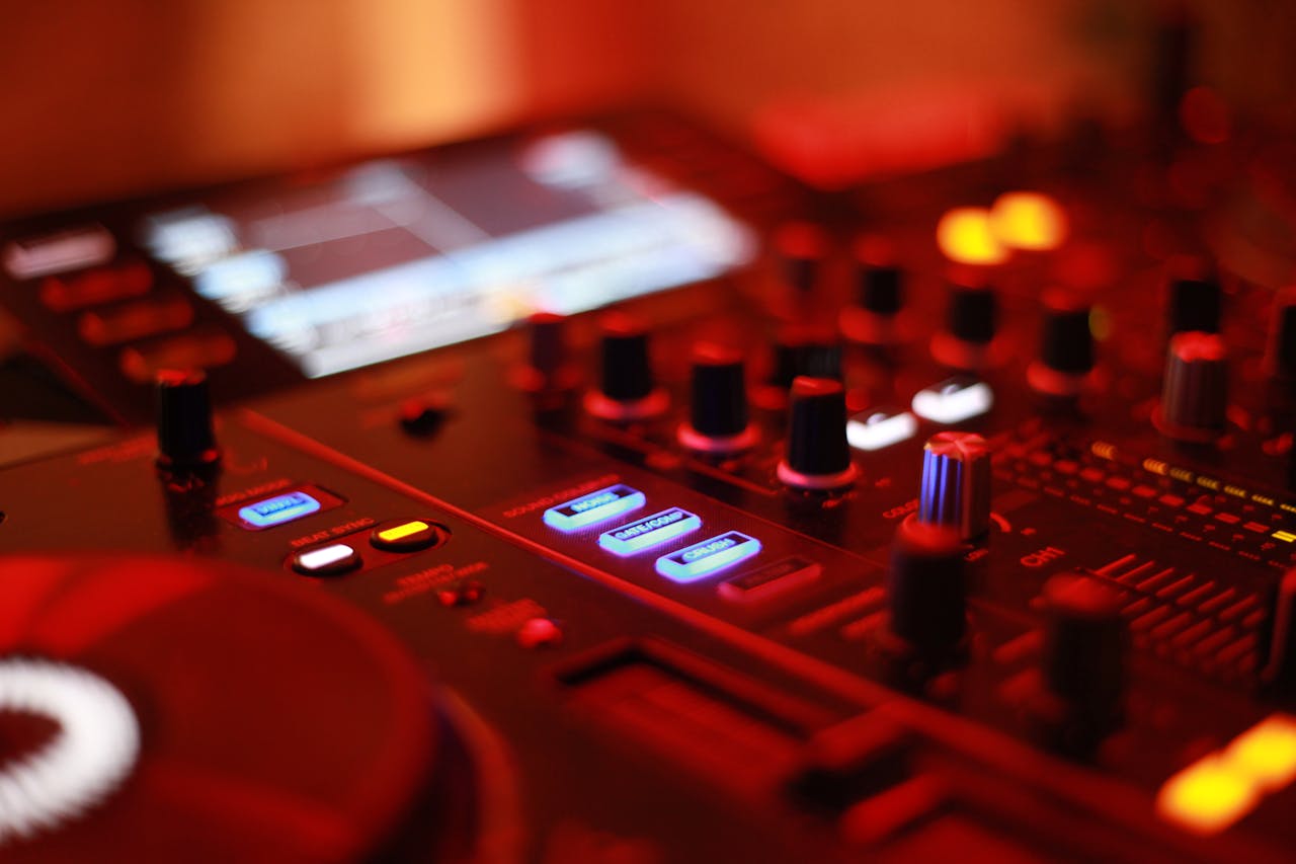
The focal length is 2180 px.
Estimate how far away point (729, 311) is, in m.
0.469
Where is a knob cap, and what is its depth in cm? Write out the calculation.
Location: (1083, 647)
Endpoints: (1073, 573), (1097, 725)
Size in pixels = √((1097 − 1073)² + (725 − 573)²) = 154 px
True size ≈ 2.0 cm
Depth = focal length × true size ÷ size in pixels = 2180 × 2.0 ÷ 154 = 28.3 cm
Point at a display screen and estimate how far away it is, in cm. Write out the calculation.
Location: (442, 245)
Endpoints: (162, 261), (748, 230)
Size in pixels = √((748 − 162)² + (261 − 230)²) = 587 px
True size ≈ 12.6 cm
Depth = focal length × true size ÷ size in pixels = 2180 × 12.6 ÷ 587 = 46.8 cm
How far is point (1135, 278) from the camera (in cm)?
47.3
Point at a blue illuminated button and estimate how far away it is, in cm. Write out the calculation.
Location: (593, 507)
Endpoints: (545, 522), (643, 493)
Size in pixels = √((643 − 545)² + (522 − 493)²) = 102 px
True size ≈ 1.6 cm
Depth = focal length × true size ÷ size in pixels = 2180 × 1.6 ÷ 102 = 34.2 cm
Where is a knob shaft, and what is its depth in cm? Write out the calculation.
Location: (928, 587)
Endpoints: (923, 522), (934, 657)
Size in pixels = √((934 − 923)² + (657 − 522)²) = 135 px
True size ≈ 1.9 cm
Depth = focal length × true size ÷ size in pixels = 2180 × 1.9 ÷ 135 = 30.7 cm
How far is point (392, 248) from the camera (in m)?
0.460
